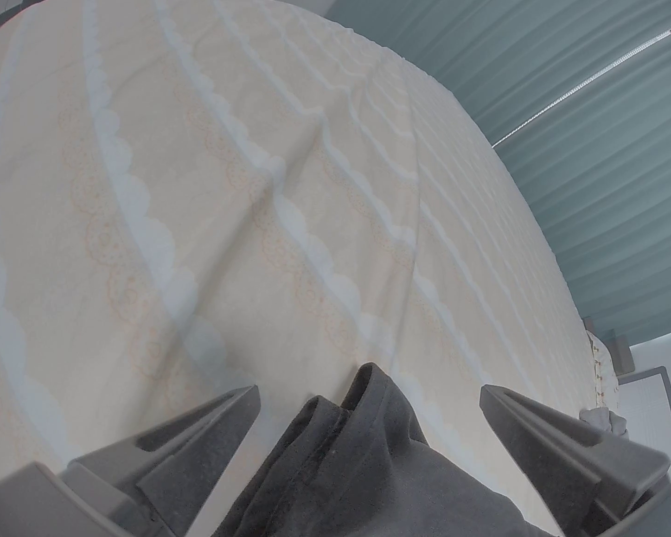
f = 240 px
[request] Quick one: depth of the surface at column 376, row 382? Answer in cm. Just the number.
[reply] 10.6
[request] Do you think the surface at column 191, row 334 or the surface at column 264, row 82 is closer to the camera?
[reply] surface at column 191, row 334
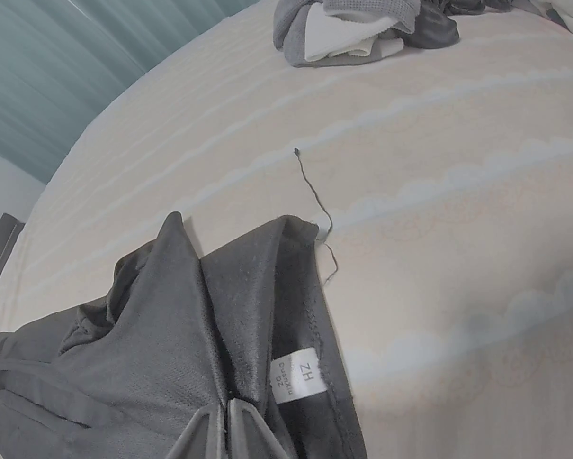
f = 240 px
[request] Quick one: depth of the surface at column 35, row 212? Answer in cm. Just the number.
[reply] 66.7
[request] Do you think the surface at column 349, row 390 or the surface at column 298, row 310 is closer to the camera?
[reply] surface at column 349, row 390
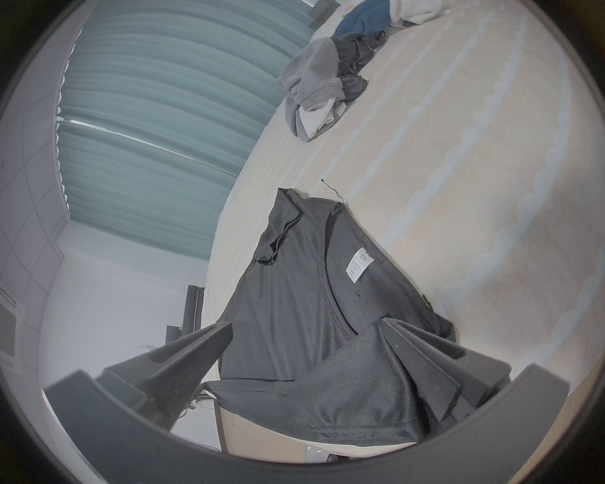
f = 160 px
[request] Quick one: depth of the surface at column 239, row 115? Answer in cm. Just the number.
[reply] 113.3
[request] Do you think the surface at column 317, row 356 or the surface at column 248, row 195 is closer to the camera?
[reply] surface at column 317, row 356
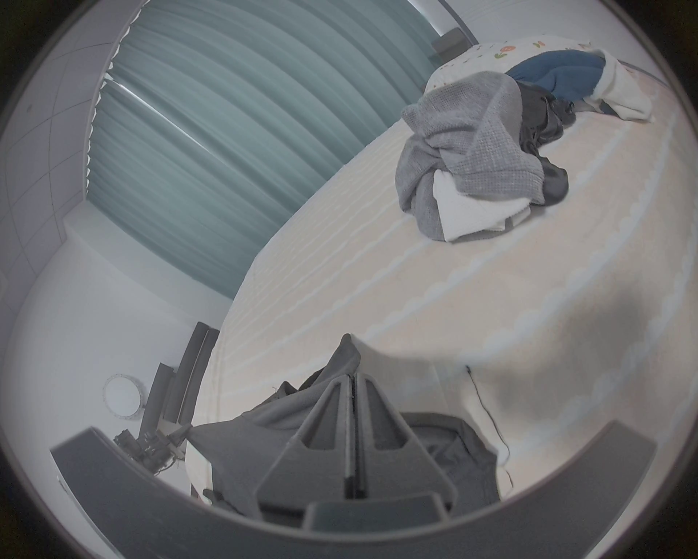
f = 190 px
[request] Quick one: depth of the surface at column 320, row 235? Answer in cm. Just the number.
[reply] 55.2
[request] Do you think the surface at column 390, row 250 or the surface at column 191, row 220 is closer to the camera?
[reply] surface at column 390, row 250
